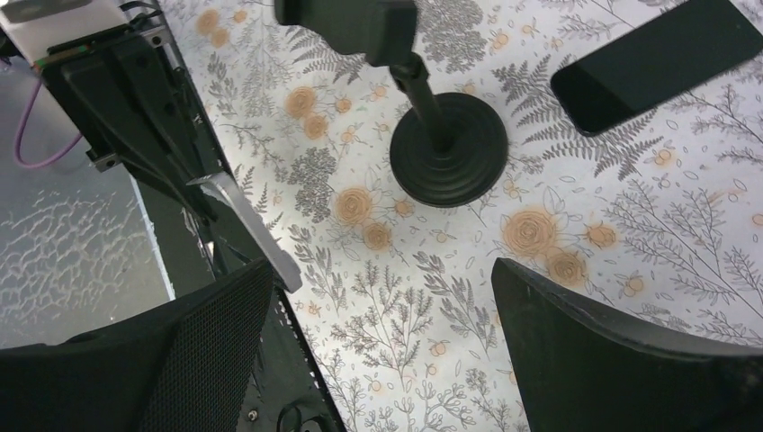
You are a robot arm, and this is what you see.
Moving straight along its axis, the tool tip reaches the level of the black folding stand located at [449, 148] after 7.8 inches.
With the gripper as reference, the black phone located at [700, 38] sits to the right.
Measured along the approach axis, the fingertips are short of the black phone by 9.4 inches.
